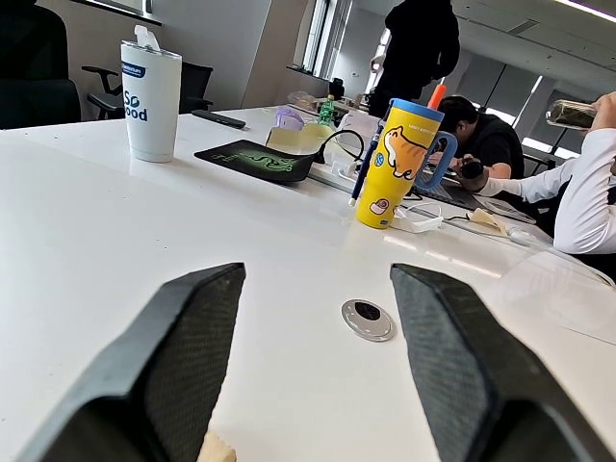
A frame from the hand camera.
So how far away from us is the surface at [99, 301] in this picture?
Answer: 9.1 inches.
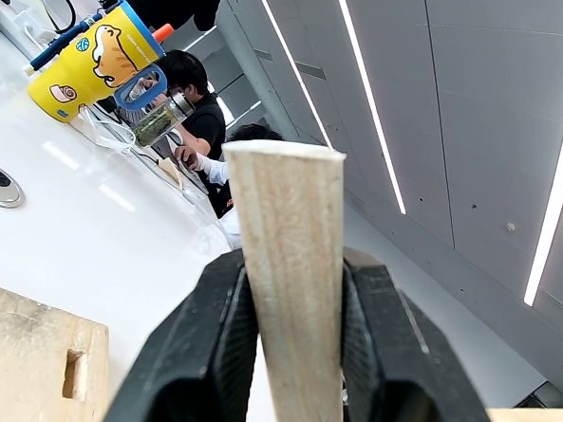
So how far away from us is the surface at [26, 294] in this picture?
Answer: 8.8 inches.
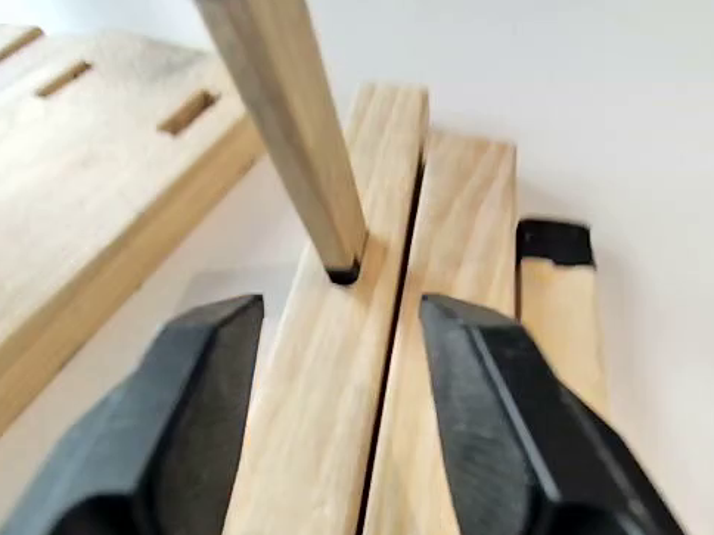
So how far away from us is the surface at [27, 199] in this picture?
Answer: 7.2 inches.
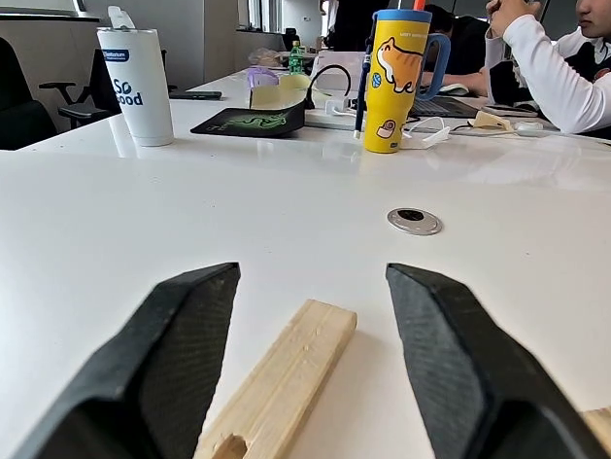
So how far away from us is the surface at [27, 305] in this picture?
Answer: 8.0 inches.
